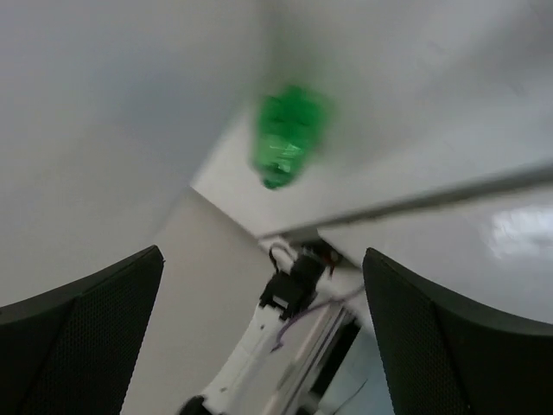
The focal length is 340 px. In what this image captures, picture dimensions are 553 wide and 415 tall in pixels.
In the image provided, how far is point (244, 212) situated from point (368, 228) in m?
0.410

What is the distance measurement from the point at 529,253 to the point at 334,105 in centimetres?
21.7

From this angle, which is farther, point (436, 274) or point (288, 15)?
point (436, 274)

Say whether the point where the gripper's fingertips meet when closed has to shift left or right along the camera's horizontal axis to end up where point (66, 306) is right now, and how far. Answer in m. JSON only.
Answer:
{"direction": "left", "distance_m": 0.045}

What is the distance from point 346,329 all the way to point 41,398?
1.003 metres

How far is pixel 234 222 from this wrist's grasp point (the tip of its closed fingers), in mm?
831

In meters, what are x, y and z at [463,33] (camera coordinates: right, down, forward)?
(0.102, -0.098, 0.183)

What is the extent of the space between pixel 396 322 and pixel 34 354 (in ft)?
0.314

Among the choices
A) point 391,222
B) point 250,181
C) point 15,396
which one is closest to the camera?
point 15,396

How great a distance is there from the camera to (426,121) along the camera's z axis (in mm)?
251

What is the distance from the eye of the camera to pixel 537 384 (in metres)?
0.053

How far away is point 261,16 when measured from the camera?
0.261 m

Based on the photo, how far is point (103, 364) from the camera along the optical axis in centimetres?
9.9

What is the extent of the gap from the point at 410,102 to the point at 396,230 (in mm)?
208

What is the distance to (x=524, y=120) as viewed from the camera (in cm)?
20.3

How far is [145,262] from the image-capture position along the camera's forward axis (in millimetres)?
130

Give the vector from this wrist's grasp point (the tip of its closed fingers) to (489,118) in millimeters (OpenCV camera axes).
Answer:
(144, -78, 67)

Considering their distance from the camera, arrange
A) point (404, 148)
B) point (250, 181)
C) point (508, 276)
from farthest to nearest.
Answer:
point (250, 181)
point (508, 276)
point (404, 148)

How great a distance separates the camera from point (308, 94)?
0.300m

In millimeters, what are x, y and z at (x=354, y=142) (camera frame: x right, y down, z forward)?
(75, -68, 325)

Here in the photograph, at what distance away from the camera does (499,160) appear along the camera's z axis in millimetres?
238

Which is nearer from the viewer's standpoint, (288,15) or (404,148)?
(288,15)

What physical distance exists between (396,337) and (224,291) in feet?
2.883

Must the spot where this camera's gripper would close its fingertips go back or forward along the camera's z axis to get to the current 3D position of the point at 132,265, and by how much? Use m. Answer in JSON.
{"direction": "back", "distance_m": 0.030}

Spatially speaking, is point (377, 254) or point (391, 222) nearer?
point (377, 254)

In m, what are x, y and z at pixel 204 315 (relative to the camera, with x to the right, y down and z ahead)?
(-0.198, 0.279, 0.922)

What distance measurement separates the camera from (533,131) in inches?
8.11
